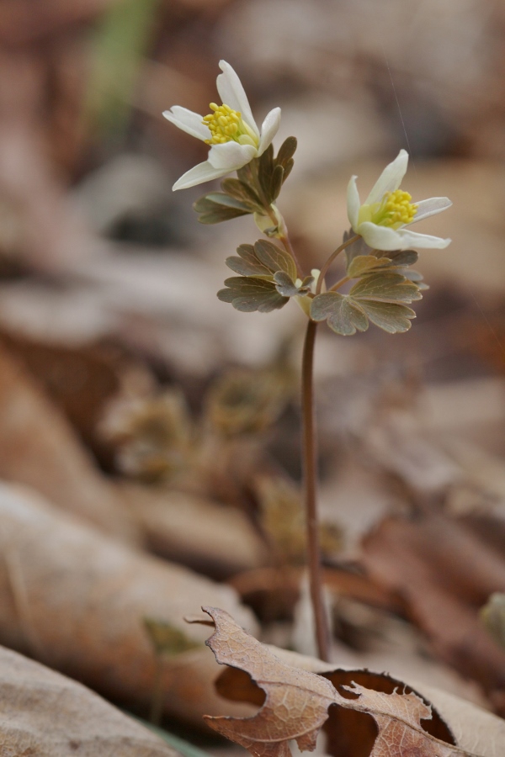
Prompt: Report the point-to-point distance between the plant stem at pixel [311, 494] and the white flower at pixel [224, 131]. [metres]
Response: 0.064

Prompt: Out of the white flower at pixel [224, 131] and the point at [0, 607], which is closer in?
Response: white flower at pixel [224, 131]

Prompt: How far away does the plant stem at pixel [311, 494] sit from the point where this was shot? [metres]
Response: 0.181

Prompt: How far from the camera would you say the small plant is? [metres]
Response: 0.163

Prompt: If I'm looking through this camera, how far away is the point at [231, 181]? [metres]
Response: 0.165

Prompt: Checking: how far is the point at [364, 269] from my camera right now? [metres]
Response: 0.163

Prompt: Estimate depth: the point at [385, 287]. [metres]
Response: 0.163

